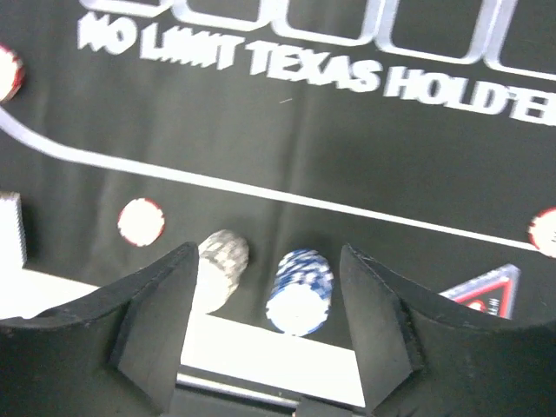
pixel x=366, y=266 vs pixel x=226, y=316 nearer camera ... pixel x=366, y=266
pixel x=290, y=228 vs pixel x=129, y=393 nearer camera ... pixel x=129, y=393
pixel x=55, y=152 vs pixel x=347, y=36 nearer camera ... pixel x=347, y=36
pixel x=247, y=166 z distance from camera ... 28.7 cm
